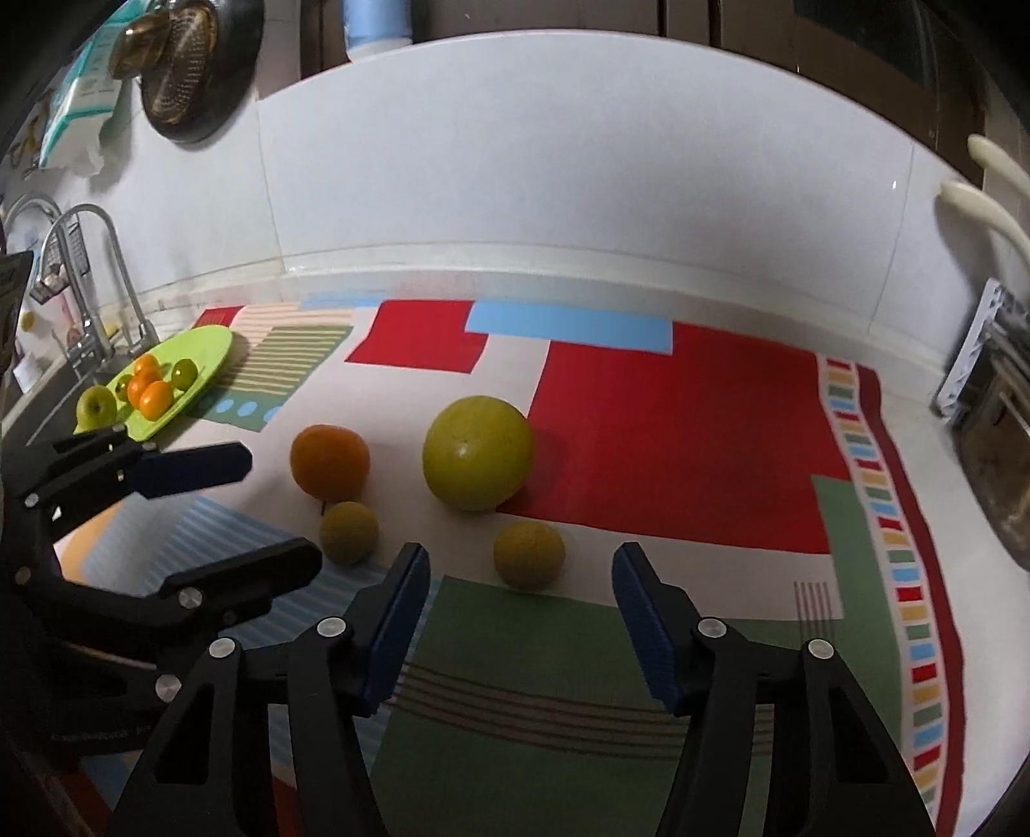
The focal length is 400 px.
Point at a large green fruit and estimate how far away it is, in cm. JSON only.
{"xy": [477, 451], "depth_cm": 15.5}
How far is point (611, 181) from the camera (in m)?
0.239
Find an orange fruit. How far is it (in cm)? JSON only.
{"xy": [330, 460], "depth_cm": 16.3}
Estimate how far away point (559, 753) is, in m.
0.104
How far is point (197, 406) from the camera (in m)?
0.245
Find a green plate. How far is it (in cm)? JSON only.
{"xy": [205, 344], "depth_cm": 30.1}
